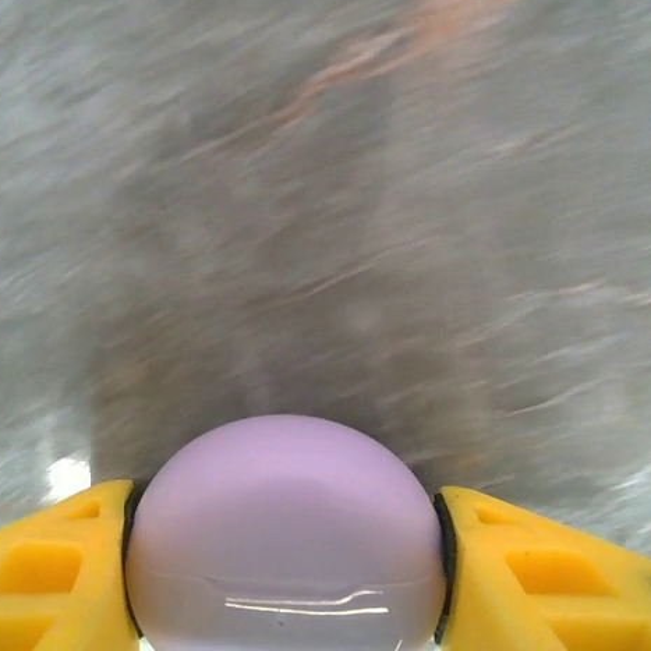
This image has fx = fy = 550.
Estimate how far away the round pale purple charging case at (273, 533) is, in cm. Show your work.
Real span ≈ 4.3 cm
Edge pixels: (133, 533), (441, 533)
Span in pixels = 441 - 133 = 308 px
Depth = focal length × real span / span in pixels = 550 × 4.3 / 308 = 7.7 cm
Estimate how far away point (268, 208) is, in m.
0.082
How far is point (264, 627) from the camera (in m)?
0.073
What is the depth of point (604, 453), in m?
0.096
